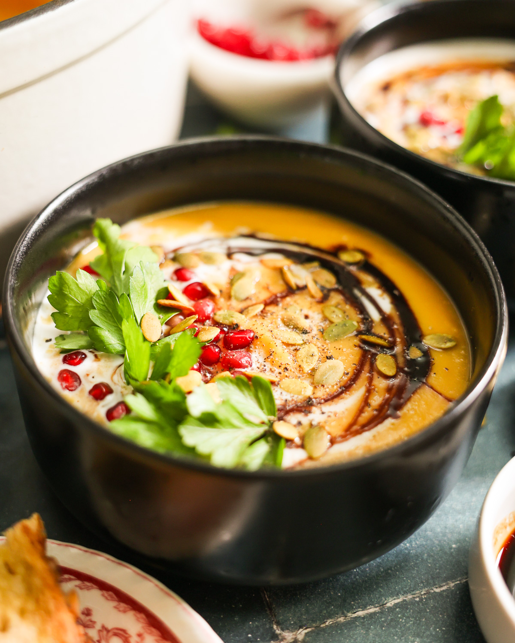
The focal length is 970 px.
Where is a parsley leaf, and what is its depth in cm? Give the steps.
Location: (118, 256)
Endpoints: (101, 218), (145, 311)
Span in pixels = √((145 − 101)² + (311 − 218)²) = 103 px
Actual span ≈ 3.3 cm
Distance from the camera = focal length × actual span ÷ span in pixels = 970 × 3.3 ÷ 103 = 31.1 cm
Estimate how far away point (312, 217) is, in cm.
36.5
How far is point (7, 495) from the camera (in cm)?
30.3
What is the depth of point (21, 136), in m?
0.31
